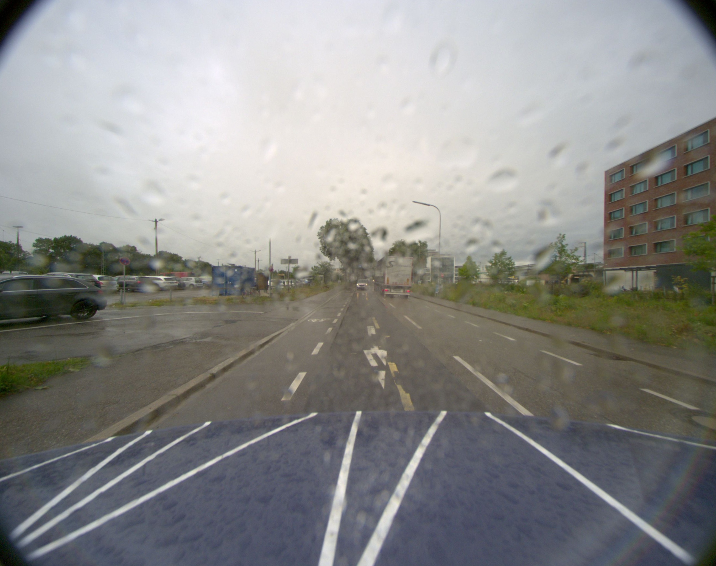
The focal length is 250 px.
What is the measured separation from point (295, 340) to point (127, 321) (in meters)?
6.88

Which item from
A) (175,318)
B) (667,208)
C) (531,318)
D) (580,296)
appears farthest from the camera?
(667,208)

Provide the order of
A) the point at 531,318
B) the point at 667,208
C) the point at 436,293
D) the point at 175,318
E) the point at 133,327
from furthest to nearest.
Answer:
the point at 667,208
the point at 436,293
the point at 531,318
the point at 175,318
the point at 133,327

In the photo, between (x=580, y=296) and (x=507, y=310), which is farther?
(x=580, y=296)

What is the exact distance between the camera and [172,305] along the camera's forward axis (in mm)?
14163

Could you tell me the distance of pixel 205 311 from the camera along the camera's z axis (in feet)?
39.5

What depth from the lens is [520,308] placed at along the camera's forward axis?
12.5 meters

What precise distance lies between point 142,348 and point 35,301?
4645 millimetres

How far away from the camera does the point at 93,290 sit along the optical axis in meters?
8.79

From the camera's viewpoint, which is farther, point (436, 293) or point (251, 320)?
point (436, 293)

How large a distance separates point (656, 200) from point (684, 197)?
3349 millimetres

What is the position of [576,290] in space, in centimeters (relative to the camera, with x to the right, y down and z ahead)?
(1624, 31, 1878)

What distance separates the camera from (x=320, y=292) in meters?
30.8

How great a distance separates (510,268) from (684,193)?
970 inches

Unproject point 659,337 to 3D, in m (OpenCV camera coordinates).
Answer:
(7.75, 1.32, 6.49)

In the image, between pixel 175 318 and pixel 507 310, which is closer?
pixel 175 318

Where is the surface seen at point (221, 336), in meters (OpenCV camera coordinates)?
(-4.04, 1.49, 7.37)

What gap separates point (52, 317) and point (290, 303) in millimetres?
11203

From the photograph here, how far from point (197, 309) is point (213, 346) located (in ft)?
25.3

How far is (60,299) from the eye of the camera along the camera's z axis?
25.7ft

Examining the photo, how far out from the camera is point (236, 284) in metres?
18.7

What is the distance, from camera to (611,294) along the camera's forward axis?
1742 cm

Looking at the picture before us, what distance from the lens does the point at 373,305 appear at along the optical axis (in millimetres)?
16054
